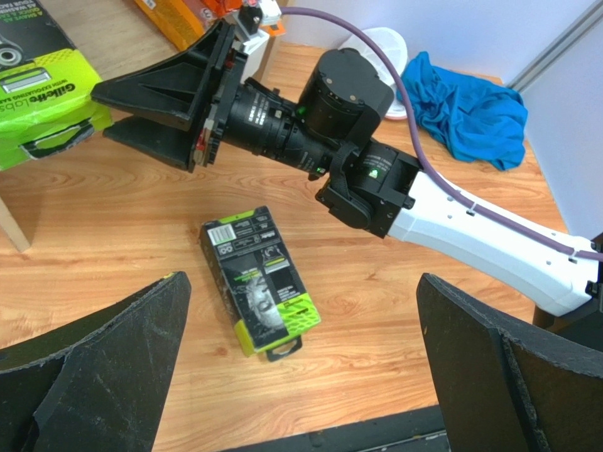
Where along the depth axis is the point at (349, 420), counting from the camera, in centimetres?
54.8cm.
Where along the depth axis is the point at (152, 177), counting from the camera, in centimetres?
60.4cm.
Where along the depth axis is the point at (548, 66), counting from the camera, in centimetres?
95.7cm.
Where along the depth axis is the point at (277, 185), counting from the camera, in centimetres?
67.1cm.
